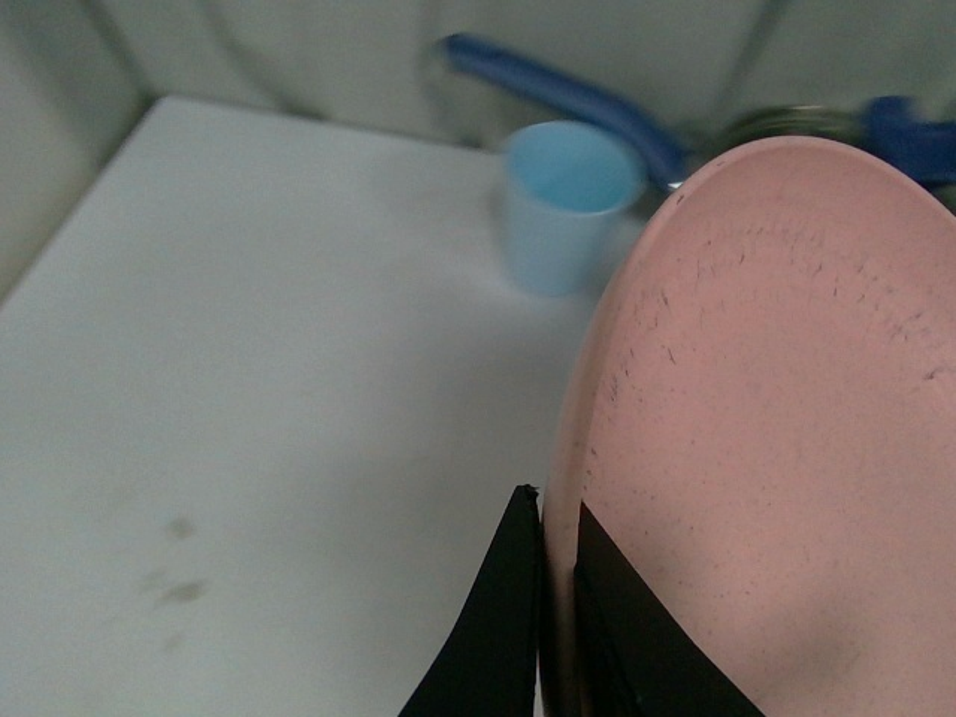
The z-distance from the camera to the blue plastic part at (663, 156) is 13.4 inches.
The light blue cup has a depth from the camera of 13.9 inches.
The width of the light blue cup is 2.5 inches.
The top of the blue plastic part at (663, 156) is 3.9 inches above the table.
